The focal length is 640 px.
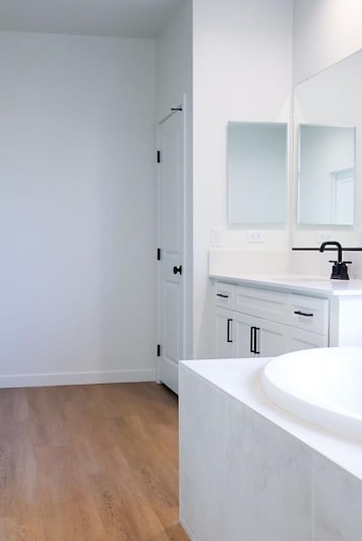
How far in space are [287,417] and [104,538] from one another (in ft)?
3.28

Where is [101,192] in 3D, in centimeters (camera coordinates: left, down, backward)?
(60, -58, -470)

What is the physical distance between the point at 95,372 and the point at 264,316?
1947 mm

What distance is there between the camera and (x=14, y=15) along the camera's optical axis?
4.13 m

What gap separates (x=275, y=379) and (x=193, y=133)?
7.96 ft

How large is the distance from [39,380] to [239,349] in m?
1.80

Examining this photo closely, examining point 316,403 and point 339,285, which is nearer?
point 316,403

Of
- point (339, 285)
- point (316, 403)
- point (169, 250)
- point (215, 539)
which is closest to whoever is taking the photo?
point (316, 403)

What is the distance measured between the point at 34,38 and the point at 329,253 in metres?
2.63

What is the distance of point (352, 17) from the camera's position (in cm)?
333

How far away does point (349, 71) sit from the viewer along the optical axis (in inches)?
133

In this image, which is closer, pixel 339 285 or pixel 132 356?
pixel 339 285

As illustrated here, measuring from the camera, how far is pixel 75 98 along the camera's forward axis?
463 cm

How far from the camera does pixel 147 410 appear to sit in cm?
394

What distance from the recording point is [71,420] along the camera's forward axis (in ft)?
12.1

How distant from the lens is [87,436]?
3.36 m

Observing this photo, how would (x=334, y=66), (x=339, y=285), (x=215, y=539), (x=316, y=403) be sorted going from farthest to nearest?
1. (x=334, y=66)
2. (x=339, y=285)
3. (x=215, y=539)
4. (x=316, y=403)

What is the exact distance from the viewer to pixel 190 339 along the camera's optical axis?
3.97m

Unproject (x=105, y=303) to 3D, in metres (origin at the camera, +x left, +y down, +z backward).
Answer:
(0.57, 0.25, -4.73)

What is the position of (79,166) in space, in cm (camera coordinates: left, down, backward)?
(75, -77, -466)

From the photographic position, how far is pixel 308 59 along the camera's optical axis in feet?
12.4

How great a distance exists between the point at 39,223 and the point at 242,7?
201 cm

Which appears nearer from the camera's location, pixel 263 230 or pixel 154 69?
pixel 263 230
